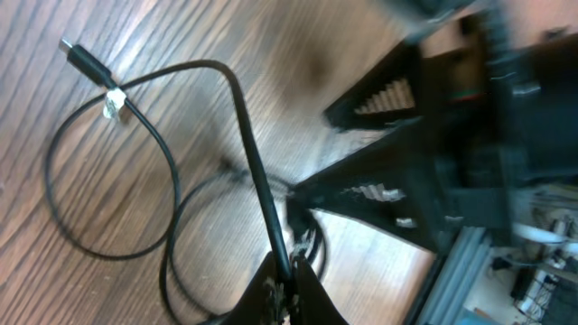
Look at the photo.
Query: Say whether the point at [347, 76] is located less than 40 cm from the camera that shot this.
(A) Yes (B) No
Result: A
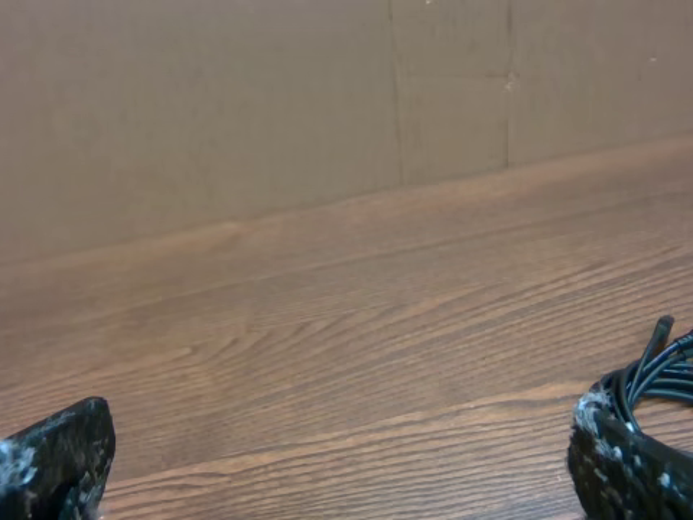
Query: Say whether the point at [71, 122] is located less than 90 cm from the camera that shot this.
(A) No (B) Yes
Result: B
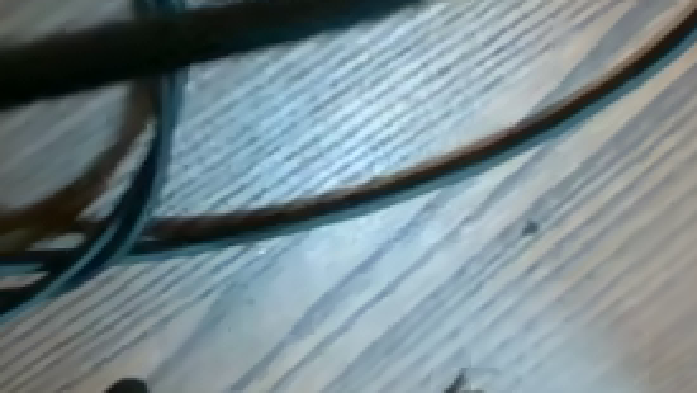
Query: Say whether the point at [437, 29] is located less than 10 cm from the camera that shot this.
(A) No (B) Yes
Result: A
